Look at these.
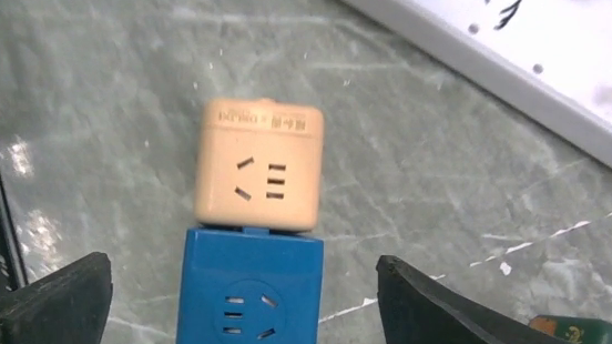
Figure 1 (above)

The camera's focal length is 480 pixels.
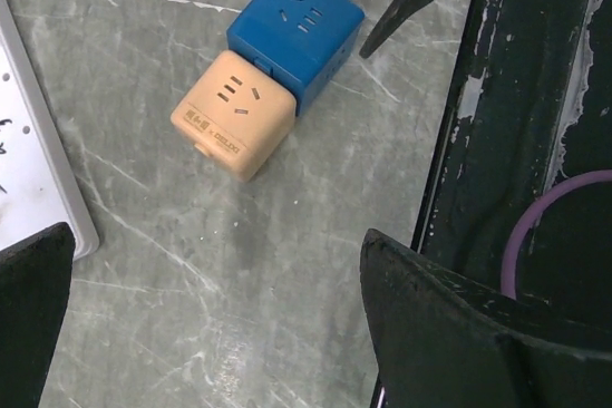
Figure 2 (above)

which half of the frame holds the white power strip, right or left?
Left
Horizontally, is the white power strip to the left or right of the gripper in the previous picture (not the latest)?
Right
